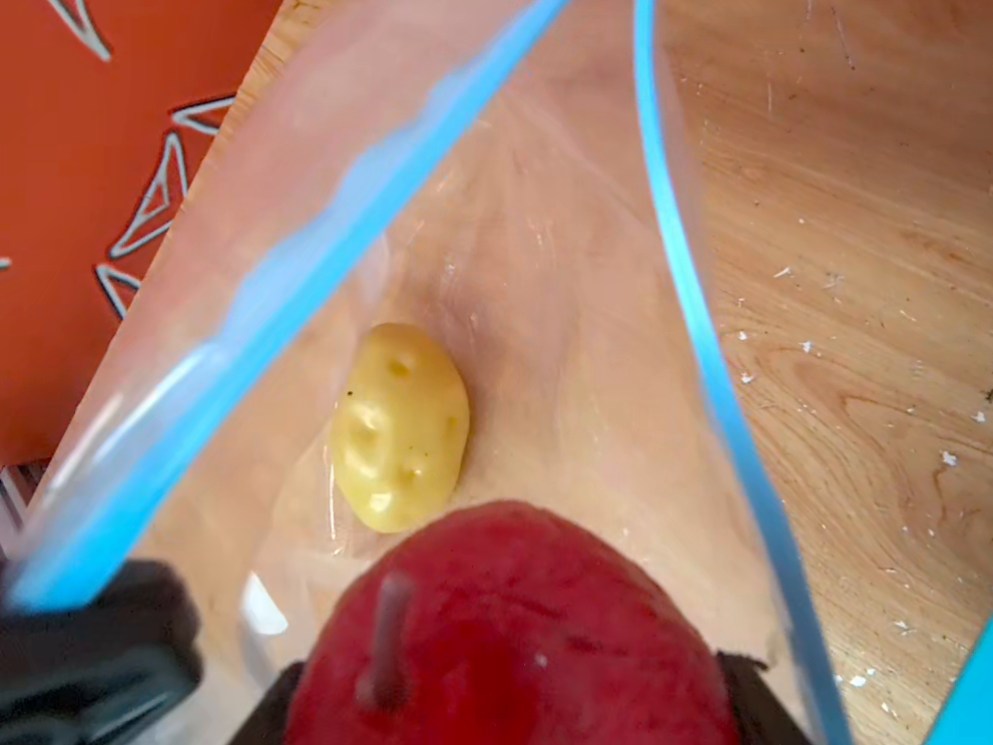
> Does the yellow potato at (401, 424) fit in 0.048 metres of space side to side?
no
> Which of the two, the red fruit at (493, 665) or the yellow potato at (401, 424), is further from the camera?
the yellow potato
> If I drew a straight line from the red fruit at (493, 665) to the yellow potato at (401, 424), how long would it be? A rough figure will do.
0.26 metres
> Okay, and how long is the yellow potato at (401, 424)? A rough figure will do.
0.10 metres
